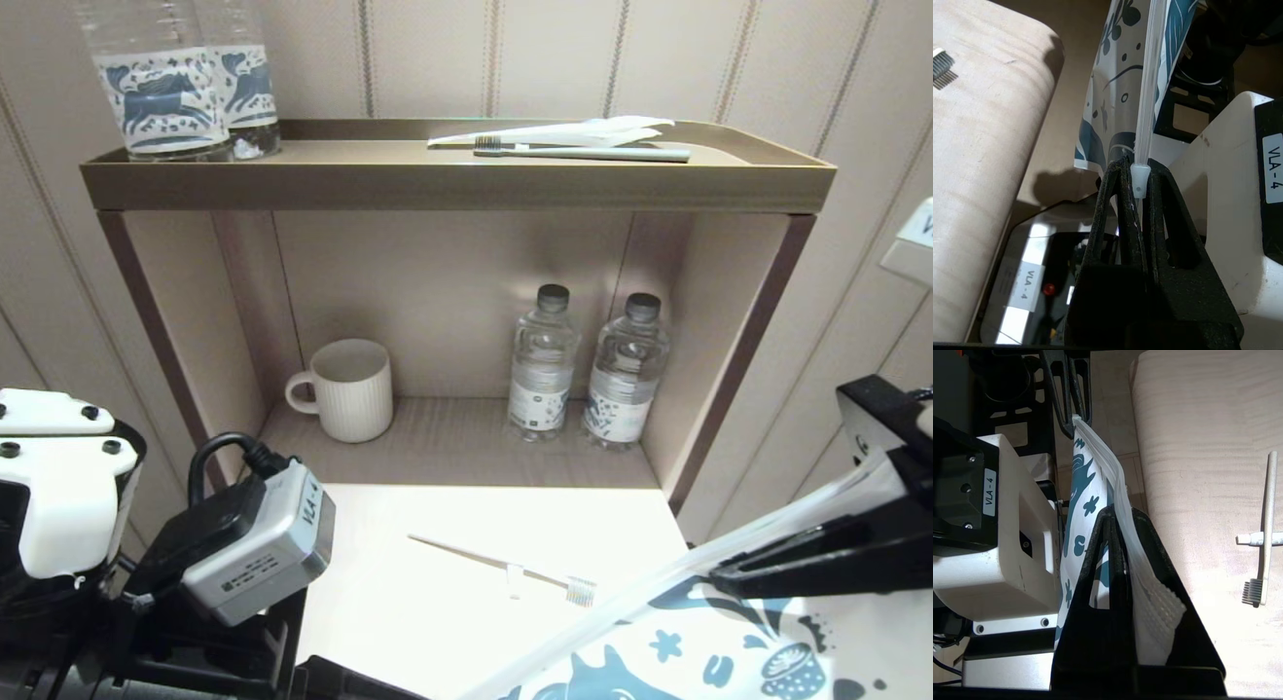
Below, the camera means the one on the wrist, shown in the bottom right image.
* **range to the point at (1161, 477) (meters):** 0.387
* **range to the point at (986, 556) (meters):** 0.238
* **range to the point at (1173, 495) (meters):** 0.374
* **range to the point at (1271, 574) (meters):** 0.330
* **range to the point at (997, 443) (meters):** 0.274
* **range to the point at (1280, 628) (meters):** 0.312
